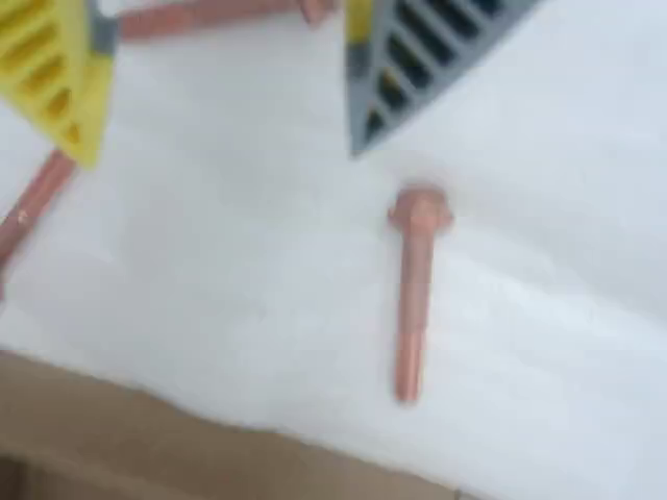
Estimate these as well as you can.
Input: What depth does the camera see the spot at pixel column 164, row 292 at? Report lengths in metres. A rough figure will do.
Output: About 0.20 metres.
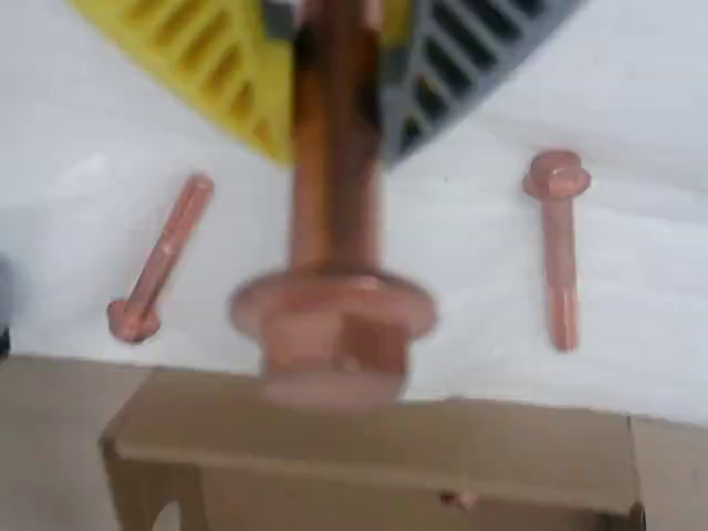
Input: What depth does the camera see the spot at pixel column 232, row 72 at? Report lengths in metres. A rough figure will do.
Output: About 0.08 metres.
